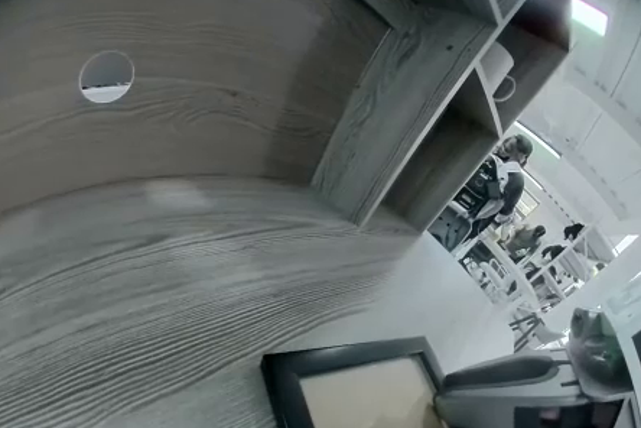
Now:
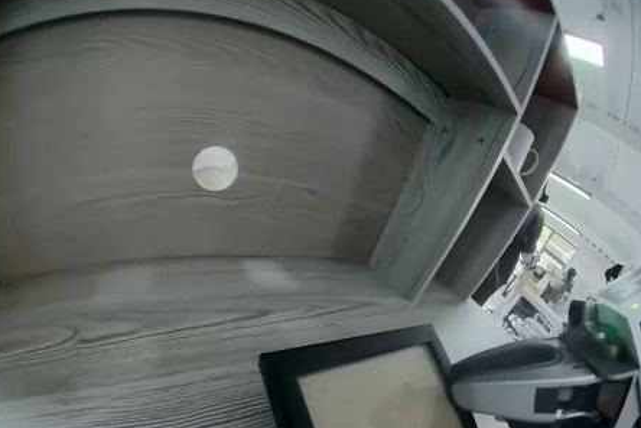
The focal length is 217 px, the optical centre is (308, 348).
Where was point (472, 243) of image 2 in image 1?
[431, 172]
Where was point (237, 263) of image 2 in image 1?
[136, 186]
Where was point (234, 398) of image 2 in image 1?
[104, 352]
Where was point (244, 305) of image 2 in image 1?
[135, 232]
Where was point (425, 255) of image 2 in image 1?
[374, 171]
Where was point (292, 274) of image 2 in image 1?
[207, 192]
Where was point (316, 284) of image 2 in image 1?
[237, 202]
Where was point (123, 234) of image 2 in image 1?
[6, 179]
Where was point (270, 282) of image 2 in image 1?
[175, 203]
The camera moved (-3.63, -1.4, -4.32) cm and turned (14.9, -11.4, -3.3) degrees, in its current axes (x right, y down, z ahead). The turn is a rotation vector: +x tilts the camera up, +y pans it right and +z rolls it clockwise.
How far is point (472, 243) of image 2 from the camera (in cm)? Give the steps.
Match in image 1: (431, 172)
Lens distortion: too large to triangulate
Estimated depth ≈ 42.3 cm
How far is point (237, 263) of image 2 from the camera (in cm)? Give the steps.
Match in image 1: (136, 186)
Lens distortion: too large to triangulate
Estimated depth ≈ 28.0 cm
